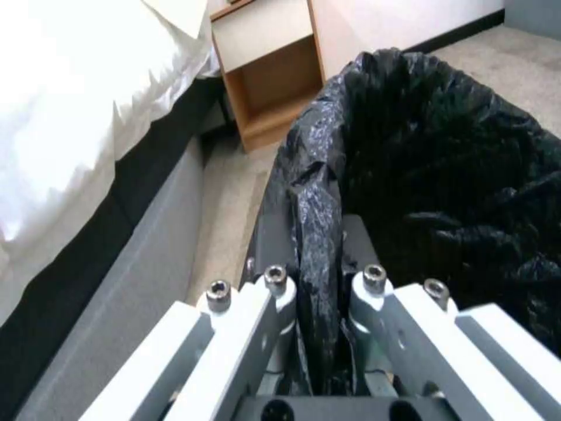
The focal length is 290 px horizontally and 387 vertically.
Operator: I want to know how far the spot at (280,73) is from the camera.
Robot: Depth: 138.8 cm.
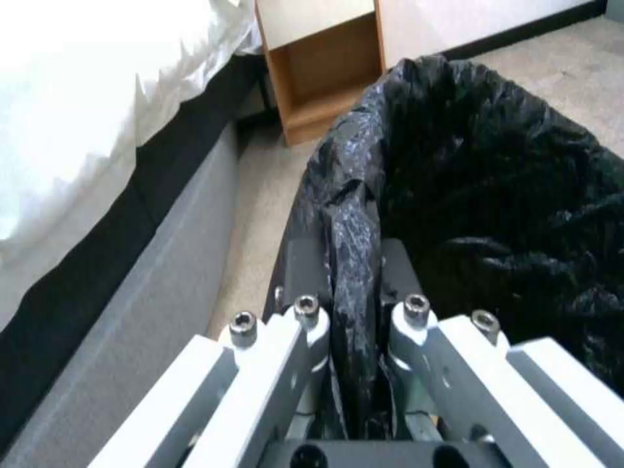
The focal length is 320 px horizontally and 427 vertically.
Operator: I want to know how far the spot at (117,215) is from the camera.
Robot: Depth: 49.1 cm.
